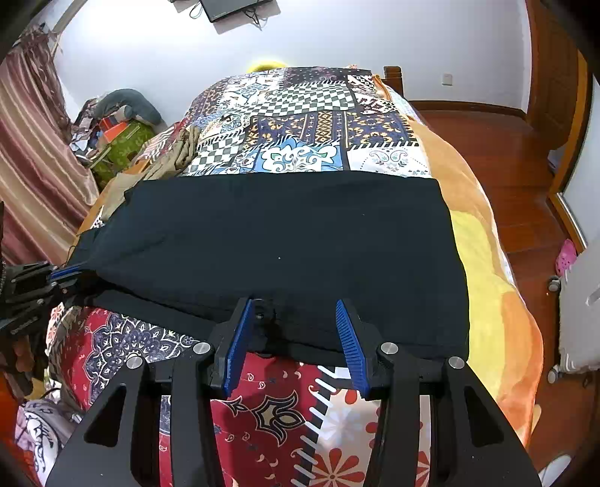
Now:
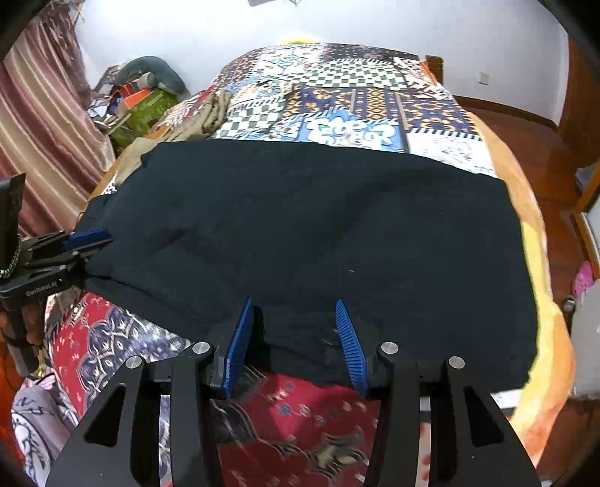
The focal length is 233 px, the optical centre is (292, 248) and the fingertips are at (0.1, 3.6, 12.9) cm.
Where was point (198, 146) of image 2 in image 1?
[170, 184]
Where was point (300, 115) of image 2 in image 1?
[257, 146]
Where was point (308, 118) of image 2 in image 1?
[263, 149]
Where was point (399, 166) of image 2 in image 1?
[330, 182]
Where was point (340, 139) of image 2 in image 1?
[288, 165]
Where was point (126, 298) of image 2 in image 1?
[121, 307]
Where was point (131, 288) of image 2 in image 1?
[131, 296]
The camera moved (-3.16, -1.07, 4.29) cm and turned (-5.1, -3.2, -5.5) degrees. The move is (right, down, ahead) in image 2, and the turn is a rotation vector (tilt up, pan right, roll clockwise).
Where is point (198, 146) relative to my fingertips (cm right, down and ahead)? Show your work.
Match in image 1: (170, 184)
Lens distortion: too large to triangulate
Depth by eye: about 22.6 cm
Right of the camera: about -10.5 cm
Down from the camera: about -11.4 cm
From the fingertips = (right, down, depth) - fingertips = (-10.5, -11.4, 22.6) - (0.1, 3.6, 12.9) = (-10.6, -15.0, 9.7) cm
Between the fingers? no
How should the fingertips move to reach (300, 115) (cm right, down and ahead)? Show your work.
Match in image 1: (257, 146)
Lens distortion: too large to triangulate
Depth by eye: about 28.4 cm
Right of the camera: about 1.1 cm
Down from the camera: about -18.5 cm
From the fingertips = (right, down, depth) - fingertips = (1.1, -18.5, 28.4) - (0.1, 3.6, 12.9) = (1.0, -22.1, 15.5) cm
Between the fingers? no
